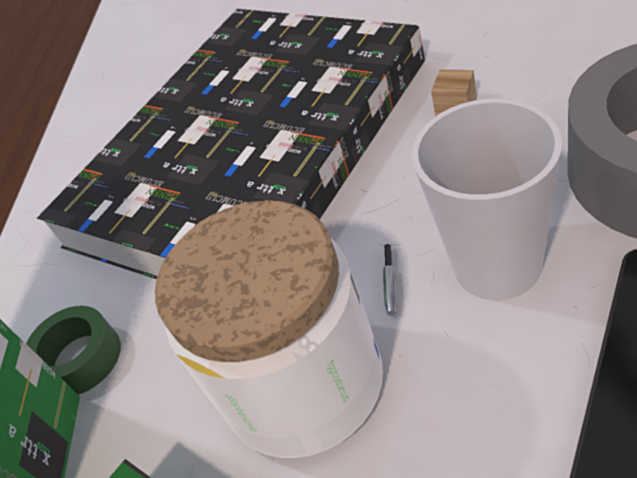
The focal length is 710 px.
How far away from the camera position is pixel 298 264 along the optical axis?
0.284 m

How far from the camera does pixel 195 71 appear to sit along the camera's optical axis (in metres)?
0.531

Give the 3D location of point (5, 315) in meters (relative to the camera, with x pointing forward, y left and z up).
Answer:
(0.454, 0.195, -0.048)

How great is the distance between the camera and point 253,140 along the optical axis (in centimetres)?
45.8

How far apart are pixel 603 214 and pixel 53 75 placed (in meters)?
2.338

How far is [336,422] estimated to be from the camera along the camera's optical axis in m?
0.319

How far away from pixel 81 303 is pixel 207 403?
0.122 m

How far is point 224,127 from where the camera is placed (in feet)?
1.561

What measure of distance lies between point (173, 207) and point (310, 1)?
275mm

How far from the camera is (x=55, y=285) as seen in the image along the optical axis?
1.510ft

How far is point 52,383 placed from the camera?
0.372 m

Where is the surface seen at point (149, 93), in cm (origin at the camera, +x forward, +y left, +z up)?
(58.4, 13.7, 11.8)

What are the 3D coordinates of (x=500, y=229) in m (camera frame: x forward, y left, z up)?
(0.315, -0.082, 0.004)

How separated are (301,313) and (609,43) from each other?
0.340m

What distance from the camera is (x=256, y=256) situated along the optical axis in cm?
29.3

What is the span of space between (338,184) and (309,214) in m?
0.152

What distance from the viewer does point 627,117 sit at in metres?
0.411
